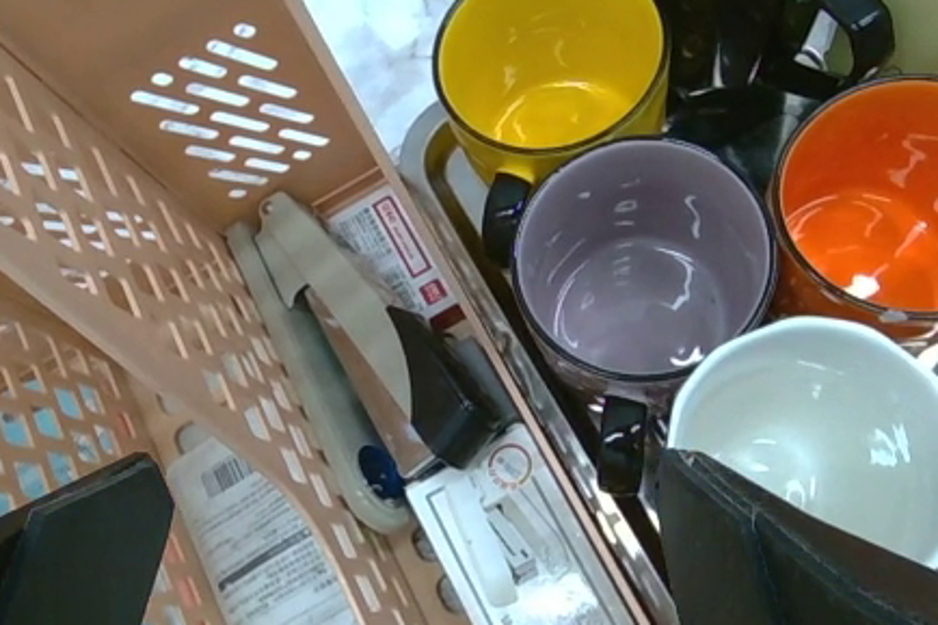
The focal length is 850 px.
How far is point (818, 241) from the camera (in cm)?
35.7
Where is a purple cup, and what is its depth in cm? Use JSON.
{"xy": [642, 247], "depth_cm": 36.4}
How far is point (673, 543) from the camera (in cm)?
14.1
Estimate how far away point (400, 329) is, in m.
0.328
